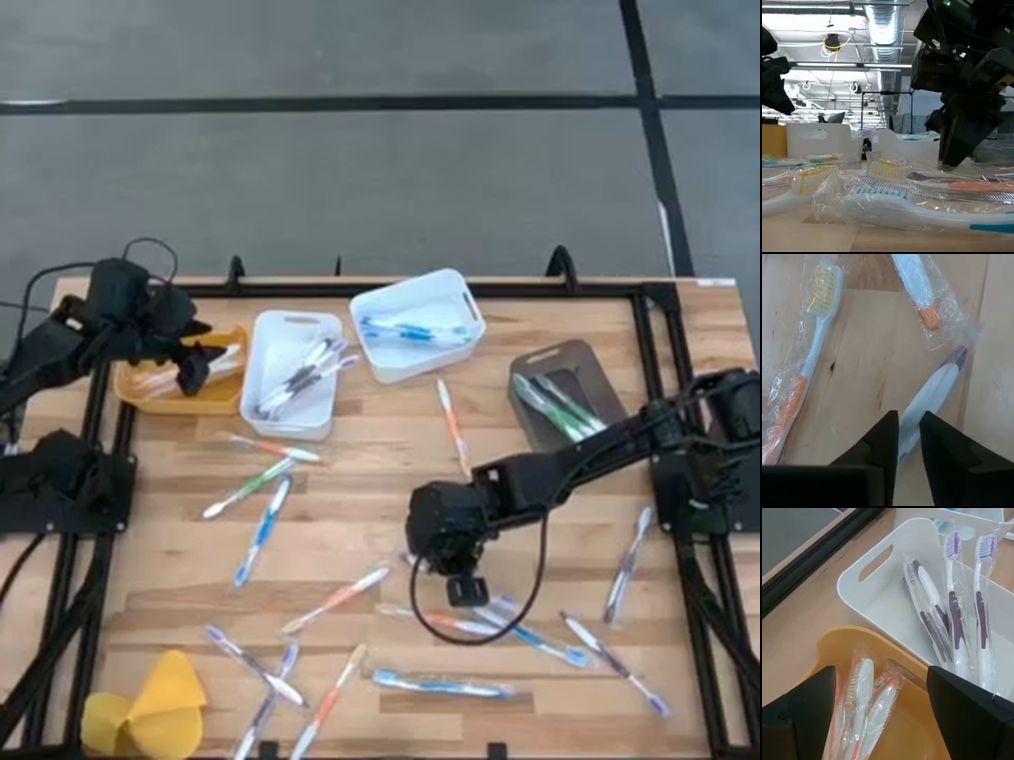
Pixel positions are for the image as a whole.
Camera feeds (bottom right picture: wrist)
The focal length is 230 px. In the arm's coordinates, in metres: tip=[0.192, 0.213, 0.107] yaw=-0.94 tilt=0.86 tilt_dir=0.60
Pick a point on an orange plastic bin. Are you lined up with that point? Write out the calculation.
Orange plastic bin: at (832, 644)
Spot straight below the gripper: (876, 706)
Offset right in the image ~ -0.035 m
Offset up in the image ~ 0.043 m
Image right, in the arm's axes = (cos(yaw), sin(yaw)) = (cos(-0.94), sin(-0.94)) = (0.590, -0.808)
Image up, in the arm's axes = (-sin(yaw), cos(yaw)) = (0.808, 0.590)
Move = offset right * image right + offset up * image up = -0.035 * (0.590, -0.808) + 0.043 * (0.808, 0.590) = (0.014, 0.054) m
New position = tip + move = (0.192, 0.213) + (0.014, 0.054) = (0.206, 0.267) m
Distance to move = sqrt(0.014**2 + 0.054**2) = 0.056 m
Lined up (within 0.02 m)? 0.056 >= 0.02, so no
